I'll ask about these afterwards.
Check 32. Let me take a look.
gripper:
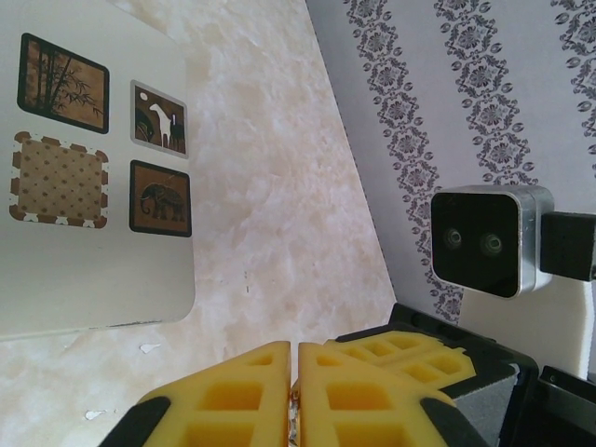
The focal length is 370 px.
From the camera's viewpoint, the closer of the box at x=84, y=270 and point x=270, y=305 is the box at x=84, y=270.
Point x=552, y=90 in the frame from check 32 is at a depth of 0.502 m.
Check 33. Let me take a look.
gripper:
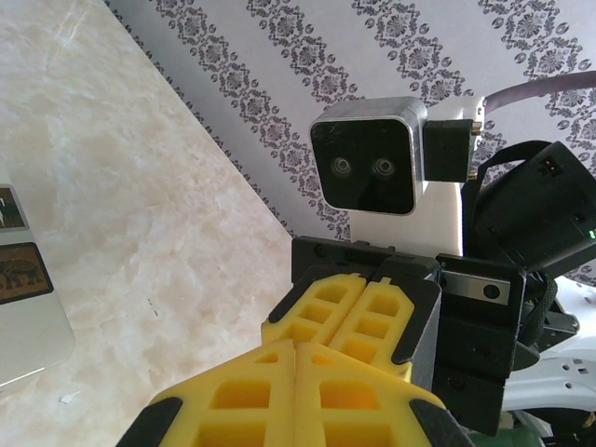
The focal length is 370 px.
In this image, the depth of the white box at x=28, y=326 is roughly 0.226 m.
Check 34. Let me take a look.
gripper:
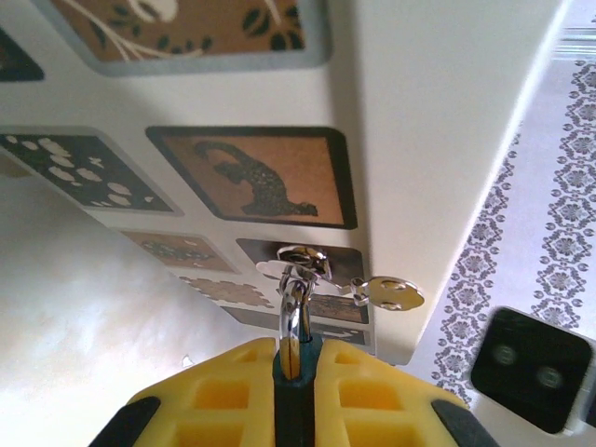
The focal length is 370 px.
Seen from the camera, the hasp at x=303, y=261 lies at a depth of 0.089 m.
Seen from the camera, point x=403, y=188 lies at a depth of 0.061 m.
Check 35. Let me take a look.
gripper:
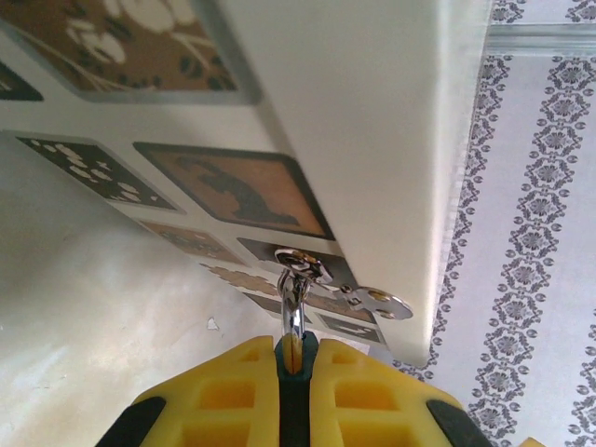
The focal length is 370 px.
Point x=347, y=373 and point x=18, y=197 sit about 0.088 m from each other.
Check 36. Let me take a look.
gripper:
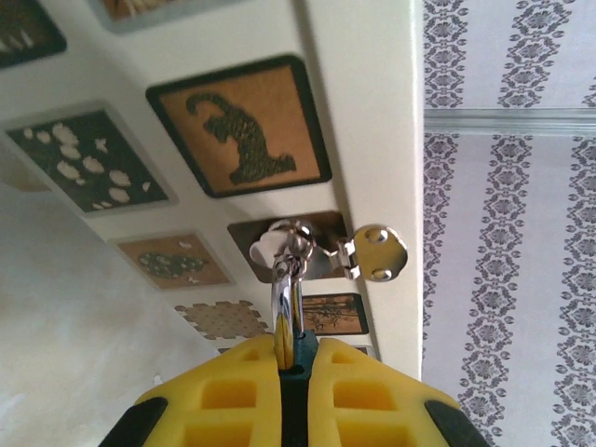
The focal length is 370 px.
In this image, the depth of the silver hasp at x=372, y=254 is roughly 0.084 m.
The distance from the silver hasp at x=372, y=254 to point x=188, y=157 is 0.045 m.
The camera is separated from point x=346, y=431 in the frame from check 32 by 0.058 m.
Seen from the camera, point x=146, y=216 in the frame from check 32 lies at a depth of 0.194 m.
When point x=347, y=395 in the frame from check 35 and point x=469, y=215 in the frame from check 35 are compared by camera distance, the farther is point x=469, y=215 in the frame from check 35.
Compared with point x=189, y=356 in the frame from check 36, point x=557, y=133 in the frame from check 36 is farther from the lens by 0.472 m.
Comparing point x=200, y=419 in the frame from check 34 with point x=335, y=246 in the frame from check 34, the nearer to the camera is point x=200, y=419 in the frame from check 34.
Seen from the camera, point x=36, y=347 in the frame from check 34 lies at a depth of 0.104 m.
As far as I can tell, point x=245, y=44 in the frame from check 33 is 0.640 m from the camera.
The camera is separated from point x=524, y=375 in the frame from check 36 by 0.593 m.
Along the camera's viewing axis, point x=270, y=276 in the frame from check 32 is 0.389 m out.
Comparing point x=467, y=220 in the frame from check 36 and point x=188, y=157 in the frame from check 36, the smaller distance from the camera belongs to point x=188, y=157 in the frame from check 36.
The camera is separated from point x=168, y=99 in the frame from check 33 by 0.613 m.
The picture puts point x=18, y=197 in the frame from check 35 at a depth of 0.089 m.
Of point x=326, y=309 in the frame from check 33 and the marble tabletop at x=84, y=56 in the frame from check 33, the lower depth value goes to point x=326, y=309 in the frame from check 33.
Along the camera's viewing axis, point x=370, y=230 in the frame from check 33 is 0.176 m out.
